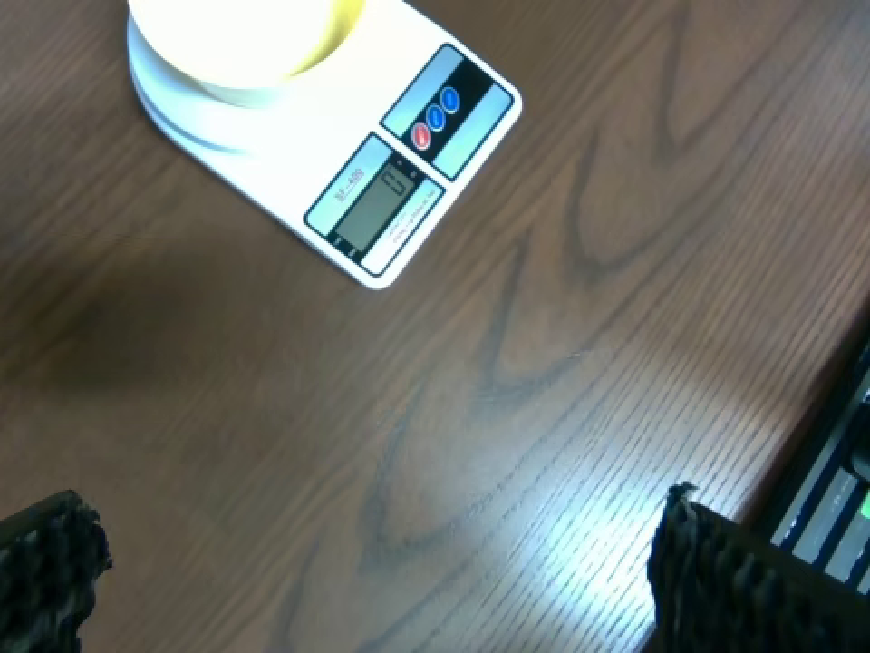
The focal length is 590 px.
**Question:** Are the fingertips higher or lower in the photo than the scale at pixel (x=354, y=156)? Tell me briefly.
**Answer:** The fingertips are lower in the photo.

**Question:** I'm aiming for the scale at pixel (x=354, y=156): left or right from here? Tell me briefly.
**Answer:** Easy: left.

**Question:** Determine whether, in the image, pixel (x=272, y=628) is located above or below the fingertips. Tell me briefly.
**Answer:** Pixel (x=272, y=628) appears below the fingertips in the image.

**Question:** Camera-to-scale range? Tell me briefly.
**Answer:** About 34.0 centimetres from the camera.

